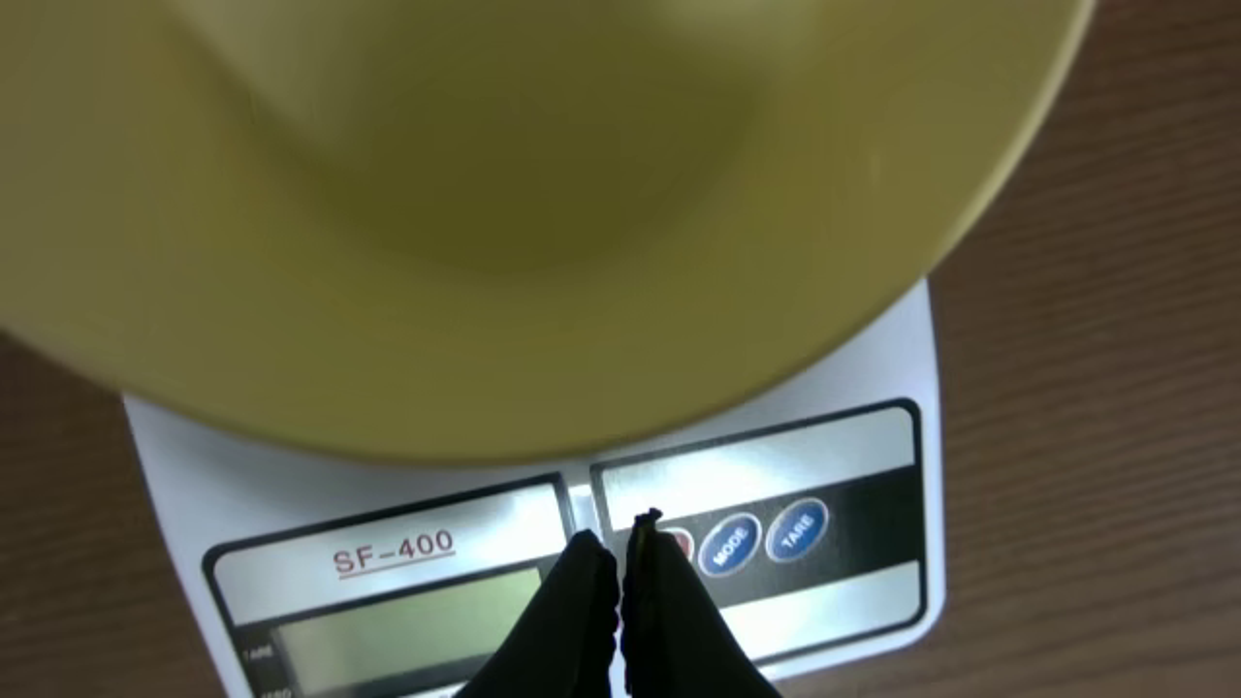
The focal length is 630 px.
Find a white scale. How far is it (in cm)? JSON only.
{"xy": [363, 569], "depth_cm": 12.0}
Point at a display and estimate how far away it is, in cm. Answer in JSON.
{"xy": [433, 629], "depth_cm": 12.5}
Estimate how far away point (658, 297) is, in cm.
7.6
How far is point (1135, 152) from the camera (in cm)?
15.1
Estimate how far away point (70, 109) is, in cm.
6.2
